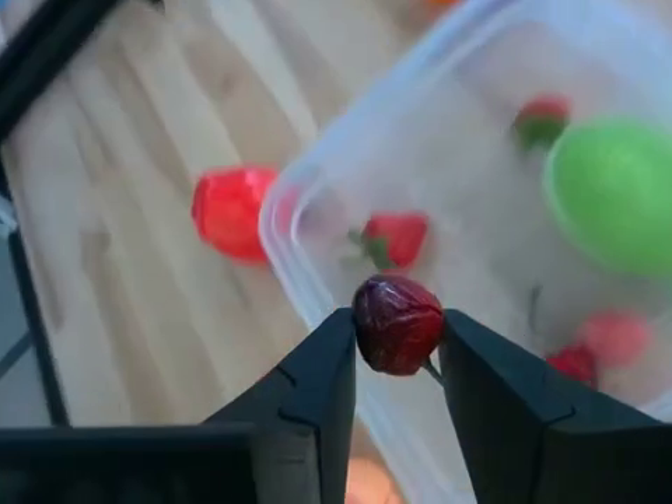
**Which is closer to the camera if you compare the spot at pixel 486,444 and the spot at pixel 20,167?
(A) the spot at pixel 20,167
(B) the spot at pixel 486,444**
(B) the spot at pixel 486,444

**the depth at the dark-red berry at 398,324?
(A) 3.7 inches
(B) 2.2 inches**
(A) 3.7 inches

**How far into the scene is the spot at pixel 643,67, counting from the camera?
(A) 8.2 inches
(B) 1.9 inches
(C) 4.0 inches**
(A) 8.2 inches

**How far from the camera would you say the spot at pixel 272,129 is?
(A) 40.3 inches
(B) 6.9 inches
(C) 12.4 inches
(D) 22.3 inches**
(C) 12.4 inches

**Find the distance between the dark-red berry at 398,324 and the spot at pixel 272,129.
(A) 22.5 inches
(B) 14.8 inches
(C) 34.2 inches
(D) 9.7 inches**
(D) 9.7 inches

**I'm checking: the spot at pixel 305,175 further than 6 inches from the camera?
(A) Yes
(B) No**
(A) Yes

